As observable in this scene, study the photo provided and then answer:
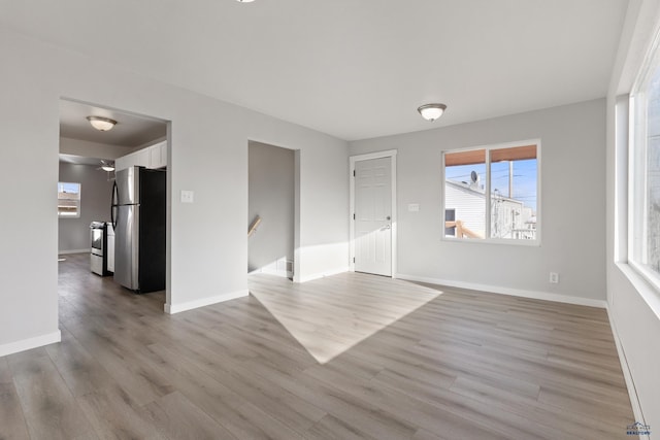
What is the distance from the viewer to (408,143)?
5.41 meters

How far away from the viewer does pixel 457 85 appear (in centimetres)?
345

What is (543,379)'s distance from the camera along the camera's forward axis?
2127 millimetres

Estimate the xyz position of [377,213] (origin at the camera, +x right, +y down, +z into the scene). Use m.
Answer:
(0.86, -0.11, 5.77)

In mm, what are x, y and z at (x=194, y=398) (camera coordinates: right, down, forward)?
(-808, 1063, 1919)

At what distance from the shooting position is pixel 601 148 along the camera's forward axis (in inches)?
150

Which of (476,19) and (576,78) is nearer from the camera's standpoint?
(476,19)

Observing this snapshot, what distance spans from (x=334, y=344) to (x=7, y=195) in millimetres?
2846

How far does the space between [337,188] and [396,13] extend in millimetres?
3756

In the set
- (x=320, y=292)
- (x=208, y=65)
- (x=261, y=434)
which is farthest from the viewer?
(x=320, y=292)

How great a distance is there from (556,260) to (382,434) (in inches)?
145

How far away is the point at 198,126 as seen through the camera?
3744 mm

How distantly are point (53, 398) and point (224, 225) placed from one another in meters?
2.36

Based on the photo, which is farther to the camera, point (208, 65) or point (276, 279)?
point (276, 279)

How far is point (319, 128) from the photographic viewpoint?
5258mm

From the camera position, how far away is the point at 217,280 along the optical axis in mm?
3977

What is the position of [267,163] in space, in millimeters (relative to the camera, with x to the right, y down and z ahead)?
(-1164, -1058, 6008)

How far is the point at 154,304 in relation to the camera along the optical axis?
394cm

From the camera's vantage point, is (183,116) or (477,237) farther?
(477,237)

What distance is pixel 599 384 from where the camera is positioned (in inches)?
81.0

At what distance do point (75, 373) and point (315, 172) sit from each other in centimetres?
397

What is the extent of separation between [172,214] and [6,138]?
1.42 m

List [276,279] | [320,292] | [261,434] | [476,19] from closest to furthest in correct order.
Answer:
[261,434]
[476,19]
[320,292]
[276,279]
